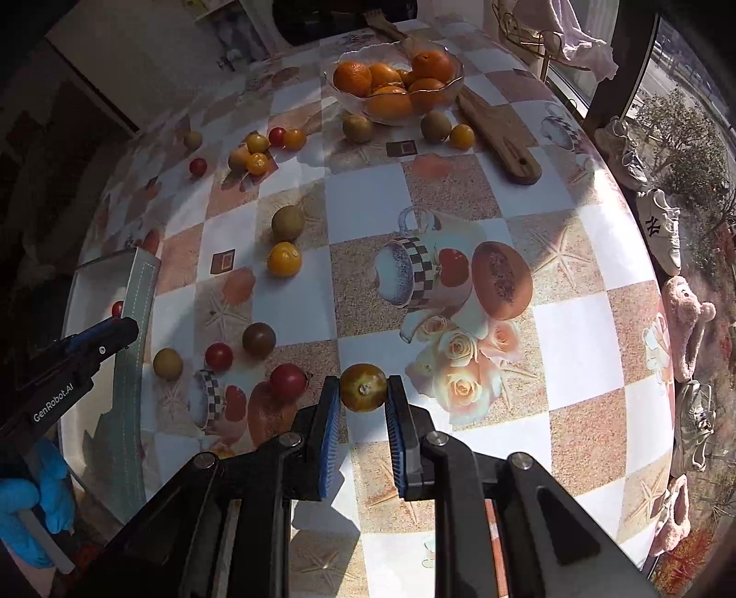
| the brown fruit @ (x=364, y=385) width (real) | 2 cm. |
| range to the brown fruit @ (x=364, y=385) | 10 cm. |
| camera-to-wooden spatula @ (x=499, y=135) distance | 18 cm. |
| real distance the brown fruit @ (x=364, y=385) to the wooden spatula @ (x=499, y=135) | 22 cm. |
